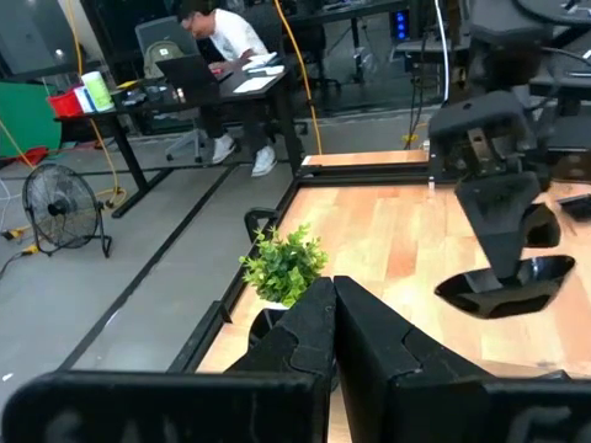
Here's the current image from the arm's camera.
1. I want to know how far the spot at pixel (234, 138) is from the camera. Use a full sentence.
From the viewpoint of this photo, the spot at pixel (234, 138) is 3.27 m away.
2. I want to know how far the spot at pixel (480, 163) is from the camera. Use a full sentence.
From the viewpoint of this photo, the spot at pixel (480, 163) is 0.31 m away.
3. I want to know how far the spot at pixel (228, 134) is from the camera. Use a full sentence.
From the viewpoint of this photo, the spot at pixel (228, 134) is 3.21 m away.
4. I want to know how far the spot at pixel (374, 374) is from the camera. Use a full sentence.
From the viewpoint of this photo, the spot at pixel (374, 374) is 0.07 m away.
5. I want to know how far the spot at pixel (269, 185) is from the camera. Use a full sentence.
From the viewpoint of this photo, the spot at pixel (269, 185) is 2.52 m away.
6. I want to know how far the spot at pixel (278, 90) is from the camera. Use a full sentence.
From the viewpoint of this photo, the spot at pixel (278, 90) is 2.18 m away.
